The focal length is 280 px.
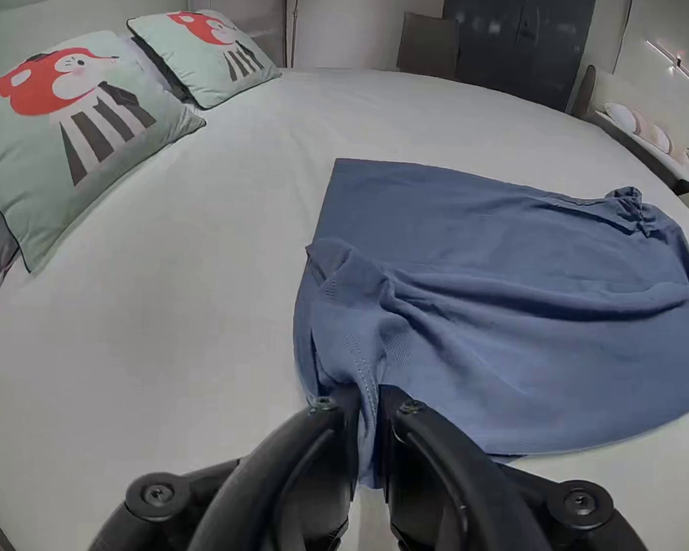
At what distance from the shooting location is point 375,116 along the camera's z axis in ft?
1.55

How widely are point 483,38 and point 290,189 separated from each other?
2731 mm

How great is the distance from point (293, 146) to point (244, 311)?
0.907 ft

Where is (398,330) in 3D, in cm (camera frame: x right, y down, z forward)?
(3.5, 3.6, 17.6)

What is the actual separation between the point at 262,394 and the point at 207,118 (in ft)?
1.97

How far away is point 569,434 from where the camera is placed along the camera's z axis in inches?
4.69

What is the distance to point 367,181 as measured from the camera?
0.984 ft

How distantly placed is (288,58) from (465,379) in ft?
8.93

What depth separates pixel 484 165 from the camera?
1.141ft

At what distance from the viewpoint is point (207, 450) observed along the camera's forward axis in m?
0.13

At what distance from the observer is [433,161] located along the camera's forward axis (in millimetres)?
345

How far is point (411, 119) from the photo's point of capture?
18.45 inches

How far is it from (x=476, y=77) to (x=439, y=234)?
8.946 ft

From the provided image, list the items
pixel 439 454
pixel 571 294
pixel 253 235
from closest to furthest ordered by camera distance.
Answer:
pixel 439 454, pixel 571 294, pixel 253 235

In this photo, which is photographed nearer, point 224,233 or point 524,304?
point 524,304

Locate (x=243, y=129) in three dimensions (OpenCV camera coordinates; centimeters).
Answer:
(-18.6, -25.7, 43.6)

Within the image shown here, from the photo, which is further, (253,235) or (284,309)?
(253,235)

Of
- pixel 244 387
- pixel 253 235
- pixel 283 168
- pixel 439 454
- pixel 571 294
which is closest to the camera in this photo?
pixel 439 454

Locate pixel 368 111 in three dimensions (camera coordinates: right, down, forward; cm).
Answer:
(4.1, -32.8, 49.2)

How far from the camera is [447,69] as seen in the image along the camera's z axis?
139.1 cm

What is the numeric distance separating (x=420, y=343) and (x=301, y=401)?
8.3cm

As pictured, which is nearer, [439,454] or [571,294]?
[439,454]

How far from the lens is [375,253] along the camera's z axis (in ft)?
0.75
